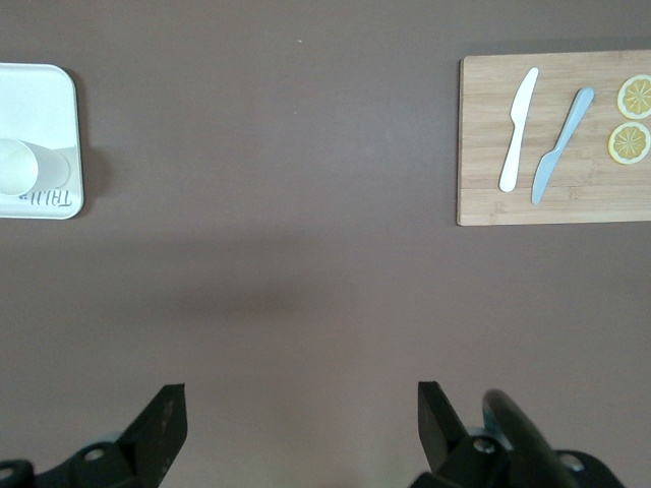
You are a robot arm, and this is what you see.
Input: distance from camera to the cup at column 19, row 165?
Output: Approx. 558 mm
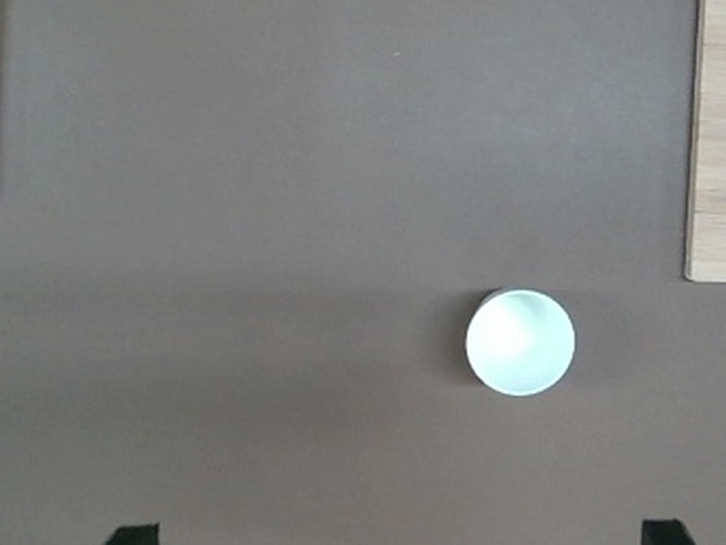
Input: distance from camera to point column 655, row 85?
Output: Approx. 622 mm
